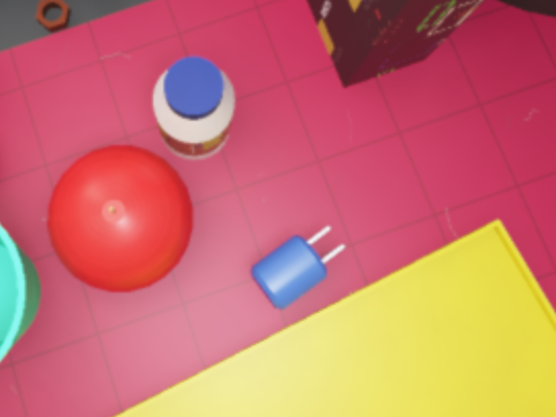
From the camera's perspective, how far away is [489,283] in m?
0.475

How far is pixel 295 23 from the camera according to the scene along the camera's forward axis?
1.582 feet

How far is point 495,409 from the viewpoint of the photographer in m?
0.468

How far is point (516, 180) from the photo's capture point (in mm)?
486

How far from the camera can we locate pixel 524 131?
489 millimetres

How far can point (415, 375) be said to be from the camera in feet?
1.526

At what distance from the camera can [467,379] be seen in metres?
0.468

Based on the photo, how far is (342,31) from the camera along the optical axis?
0.437 meters
